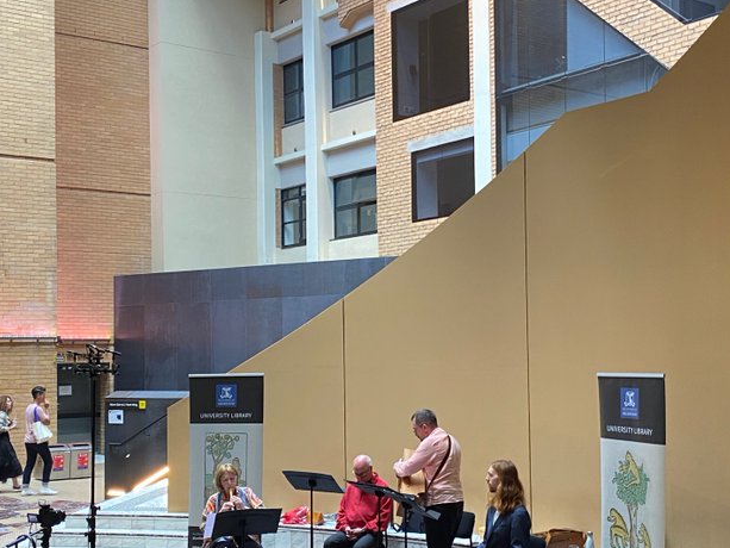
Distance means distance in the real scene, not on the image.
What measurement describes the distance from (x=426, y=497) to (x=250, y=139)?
14.4 metres

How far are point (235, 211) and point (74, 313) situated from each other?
386 cm

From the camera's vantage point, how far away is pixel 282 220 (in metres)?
20.4

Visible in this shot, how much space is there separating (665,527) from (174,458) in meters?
6.14

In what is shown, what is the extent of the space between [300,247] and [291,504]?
10460 mm

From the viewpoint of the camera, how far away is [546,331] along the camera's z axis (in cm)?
792

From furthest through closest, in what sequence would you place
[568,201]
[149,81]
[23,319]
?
[149,81] → [23,319] → [568,201]

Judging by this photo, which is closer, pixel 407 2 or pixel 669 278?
pixel 669 278

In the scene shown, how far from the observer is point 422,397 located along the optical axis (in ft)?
29.5

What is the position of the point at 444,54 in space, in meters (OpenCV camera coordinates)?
(1.29, -3.55, 16.23)

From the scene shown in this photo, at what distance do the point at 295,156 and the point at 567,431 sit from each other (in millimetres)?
12930

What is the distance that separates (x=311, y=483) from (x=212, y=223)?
13189mm

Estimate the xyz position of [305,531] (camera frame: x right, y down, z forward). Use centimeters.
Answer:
(-56, 244, 922)

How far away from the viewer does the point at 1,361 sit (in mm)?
15973

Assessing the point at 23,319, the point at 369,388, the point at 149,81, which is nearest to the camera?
the point at 369,388

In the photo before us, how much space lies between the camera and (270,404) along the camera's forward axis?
10.3 metres

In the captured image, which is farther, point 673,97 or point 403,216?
point 403,216

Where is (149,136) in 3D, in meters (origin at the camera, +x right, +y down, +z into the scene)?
(-4.30, -2.73, 19.89)

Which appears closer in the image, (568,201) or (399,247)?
(568,201)

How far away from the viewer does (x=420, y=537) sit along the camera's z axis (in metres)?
8.12

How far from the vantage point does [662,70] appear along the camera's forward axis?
40.0 ft

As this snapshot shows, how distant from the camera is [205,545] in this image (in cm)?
735

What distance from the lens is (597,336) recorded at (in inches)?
292
